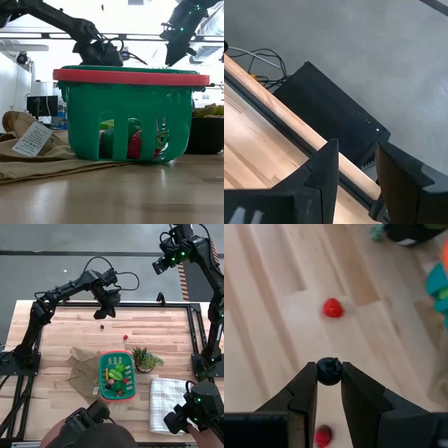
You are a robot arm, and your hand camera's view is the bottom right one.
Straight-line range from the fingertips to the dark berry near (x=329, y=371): 8 millimeters.
